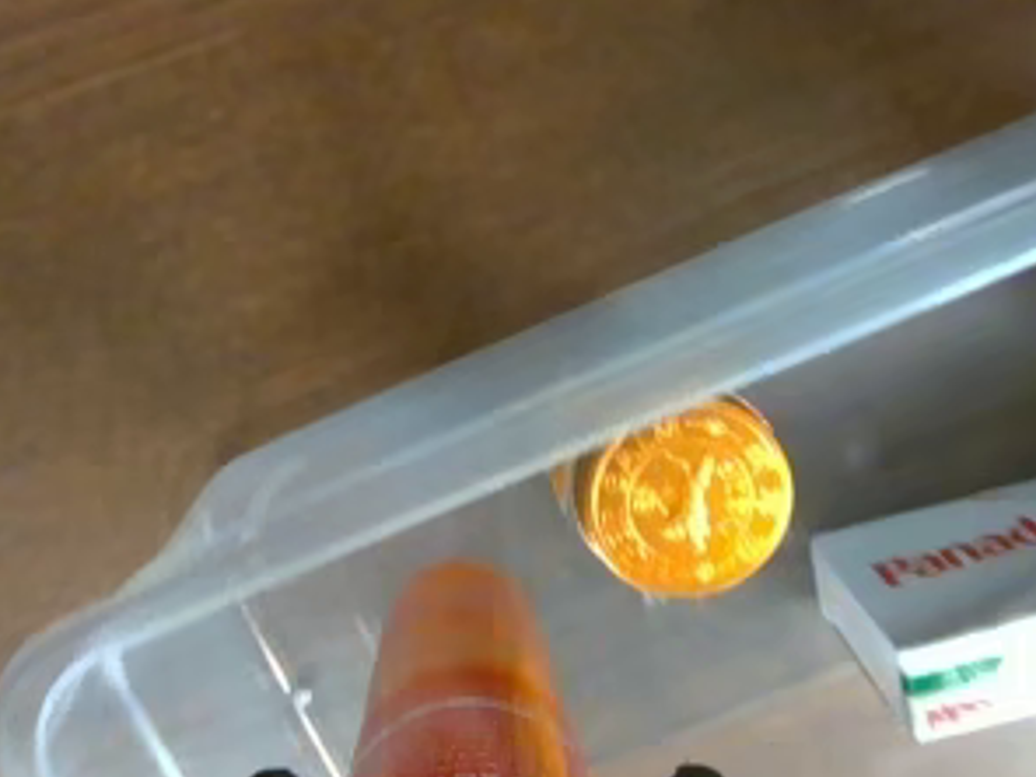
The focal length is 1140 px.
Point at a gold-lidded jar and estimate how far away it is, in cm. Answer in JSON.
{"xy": [677, 495], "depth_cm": 20.8}
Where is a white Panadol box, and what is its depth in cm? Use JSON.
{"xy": [1020, 600], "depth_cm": 22.5}
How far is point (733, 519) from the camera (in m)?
0.211
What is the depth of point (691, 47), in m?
0.241
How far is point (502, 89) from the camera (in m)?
0.241
